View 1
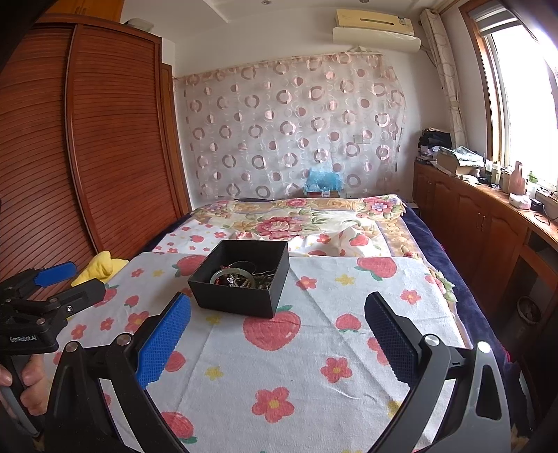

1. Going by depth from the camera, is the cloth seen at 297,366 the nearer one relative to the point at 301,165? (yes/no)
Yes.
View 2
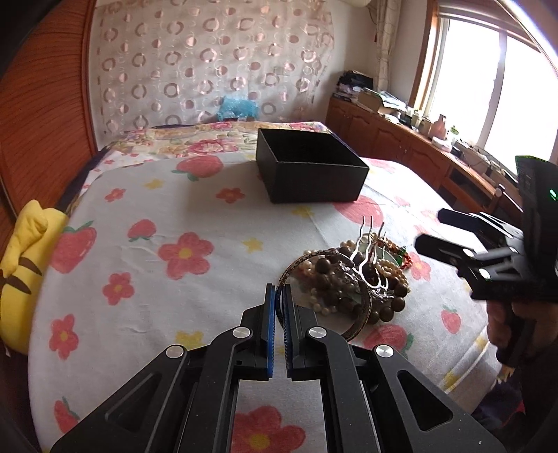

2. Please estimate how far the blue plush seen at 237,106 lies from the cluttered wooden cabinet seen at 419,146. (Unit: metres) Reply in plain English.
The distance is about 1.58 m.
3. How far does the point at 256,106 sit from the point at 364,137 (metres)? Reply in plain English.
I get 1.05 m.
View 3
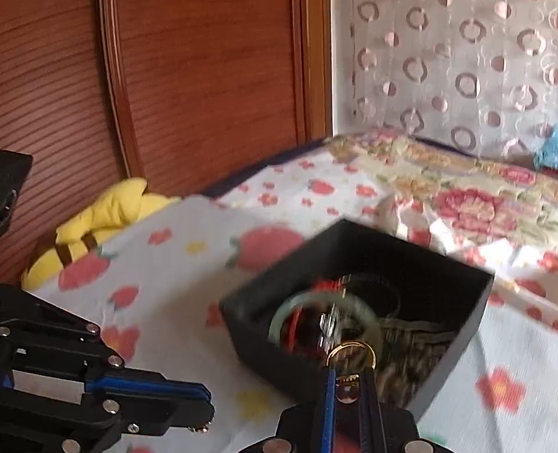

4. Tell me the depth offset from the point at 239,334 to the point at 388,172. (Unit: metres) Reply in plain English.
0.94 m farther.
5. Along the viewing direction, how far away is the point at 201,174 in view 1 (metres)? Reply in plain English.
The camera is 2.23 m from the point at 201,174 in view 1.
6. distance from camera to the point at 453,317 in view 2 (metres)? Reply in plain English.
It's 0.17 m away.
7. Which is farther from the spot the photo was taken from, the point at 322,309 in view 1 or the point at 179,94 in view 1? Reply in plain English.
The point at 179,94 in view 1 is further away.
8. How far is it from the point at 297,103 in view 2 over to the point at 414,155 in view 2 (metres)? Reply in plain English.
About 1.27 m apart.
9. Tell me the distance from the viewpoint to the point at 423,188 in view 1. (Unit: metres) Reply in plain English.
1.67 m, roughly.
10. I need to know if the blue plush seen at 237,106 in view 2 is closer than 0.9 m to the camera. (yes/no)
No.
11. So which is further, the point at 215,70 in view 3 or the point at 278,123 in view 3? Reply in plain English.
The point at 278,123 in view 3 is the more distant one.
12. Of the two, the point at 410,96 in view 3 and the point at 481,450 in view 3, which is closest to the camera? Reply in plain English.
The point at 481,450 in view 3 is the nearer one.
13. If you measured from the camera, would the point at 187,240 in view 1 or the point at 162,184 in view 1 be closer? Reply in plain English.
It's the point at 187,240 in view 1.
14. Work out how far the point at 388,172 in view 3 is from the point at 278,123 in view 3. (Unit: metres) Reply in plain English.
~0.44 m
